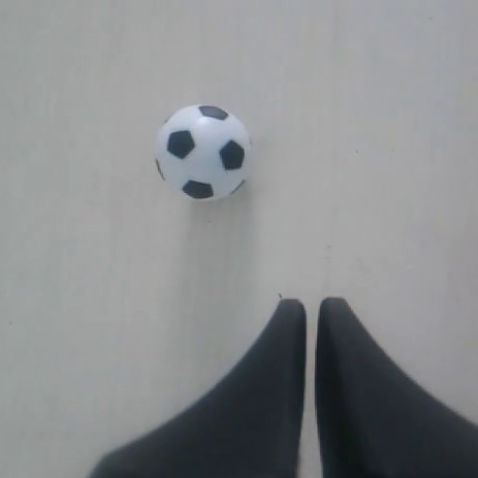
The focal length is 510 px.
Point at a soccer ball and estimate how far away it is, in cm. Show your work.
Location: (201, 152)
Edges: (199, 200), (206, 106)
Size in pixels = sqrt((206 - 199)**2 + (200 - 106)**2) = 94 px
True size ~ 3.3 cm
Depth = focal length * true size / size in pixels = 510 * 3.3 / 94 = 17.9 cm
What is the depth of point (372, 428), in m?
0.064
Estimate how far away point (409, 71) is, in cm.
18.5
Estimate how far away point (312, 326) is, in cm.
10.9
